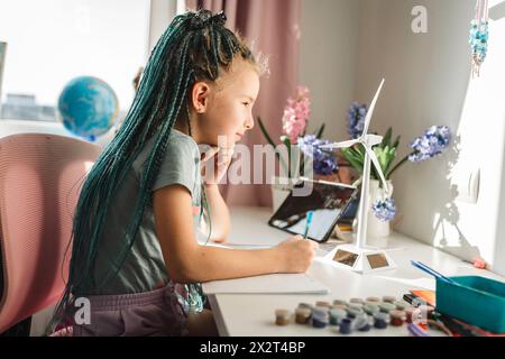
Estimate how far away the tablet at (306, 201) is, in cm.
136.4
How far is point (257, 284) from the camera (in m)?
0.861
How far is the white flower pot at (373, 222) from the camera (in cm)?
142.6
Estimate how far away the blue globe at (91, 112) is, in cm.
167.4
